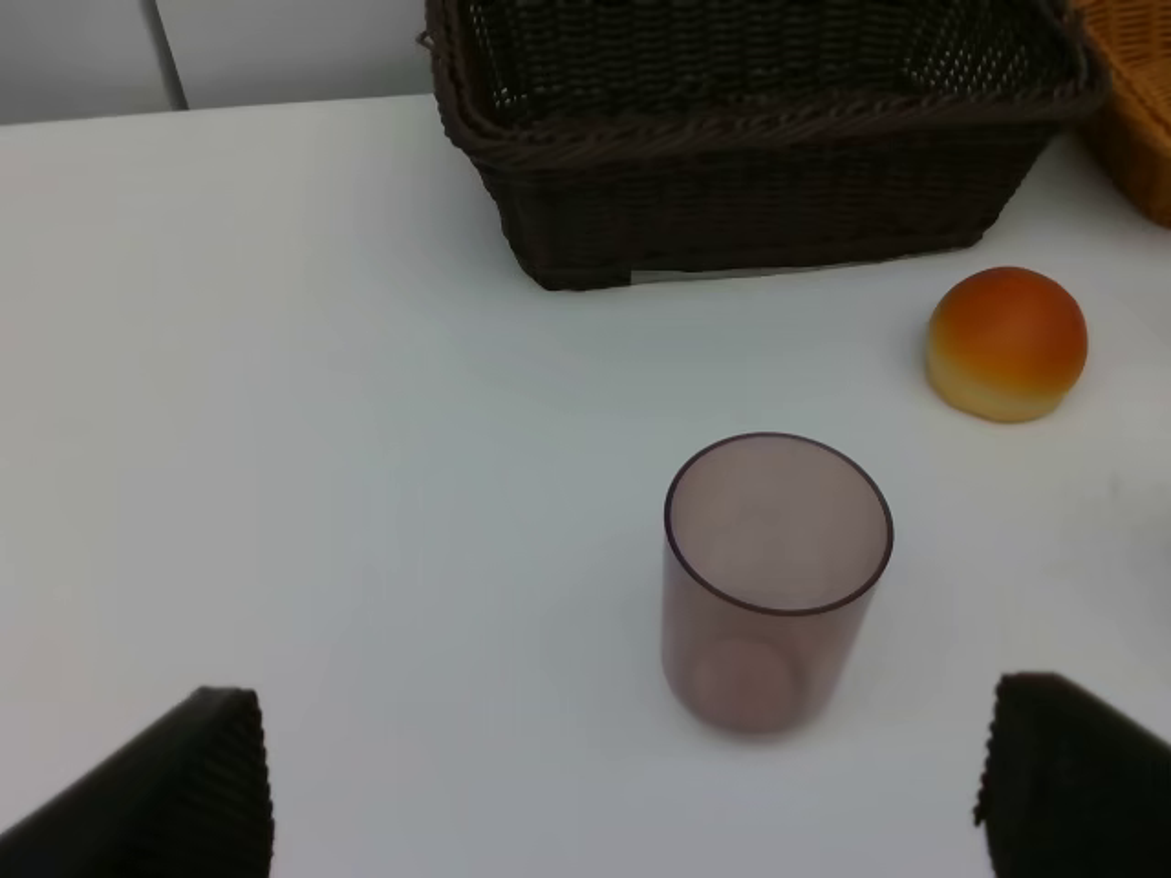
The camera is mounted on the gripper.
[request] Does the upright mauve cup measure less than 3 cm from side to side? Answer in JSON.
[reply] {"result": false}
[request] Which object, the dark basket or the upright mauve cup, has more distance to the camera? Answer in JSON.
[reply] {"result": "dark basket"}
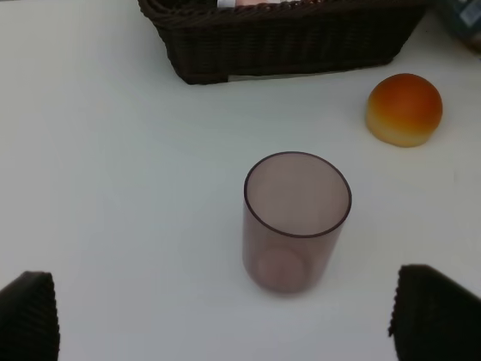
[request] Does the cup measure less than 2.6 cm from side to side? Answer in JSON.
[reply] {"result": false}
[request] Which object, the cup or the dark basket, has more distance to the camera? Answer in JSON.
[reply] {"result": "dark basket"}
